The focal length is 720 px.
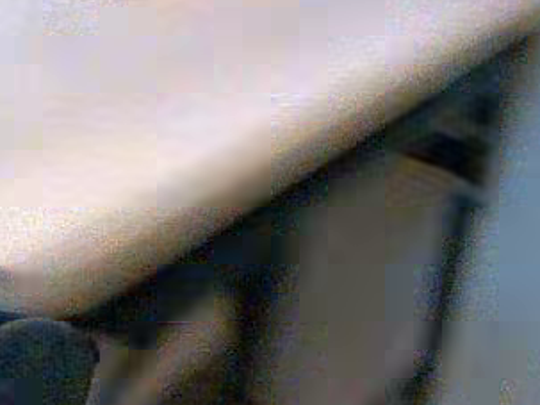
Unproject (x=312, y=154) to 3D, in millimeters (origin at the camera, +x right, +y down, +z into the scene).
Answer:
(14, -15, 240)

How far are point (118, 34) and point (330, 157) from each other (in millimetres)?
103

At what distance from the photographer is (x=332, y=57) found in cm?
27.4

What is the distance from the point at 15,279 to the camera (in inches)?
6.48

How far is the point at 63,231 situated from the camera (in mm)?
172

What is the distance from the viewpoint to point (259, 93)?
24.4cm

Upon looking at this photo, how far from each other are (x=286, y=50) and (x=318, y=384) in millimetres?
678

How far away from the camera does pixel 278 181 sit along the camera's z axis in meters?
0.229

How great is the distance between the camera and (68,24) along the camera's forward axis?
0.986ft

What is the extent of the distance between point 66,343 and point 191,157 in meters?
0.116

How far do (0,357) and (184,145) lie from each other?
0.135 meters

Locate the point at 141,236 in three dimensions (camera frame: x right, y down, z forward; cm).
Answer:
(-3.3, 0.9, 18.5)

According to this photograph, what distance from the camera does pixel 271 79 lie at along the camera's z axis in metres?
0.255

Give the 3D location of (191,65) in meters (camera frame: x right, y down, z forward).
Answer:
(-0.028, -0.048, 0.266)

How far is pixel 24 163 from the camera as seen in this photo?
20.1 cm

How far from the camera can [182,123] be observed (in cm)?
22.4
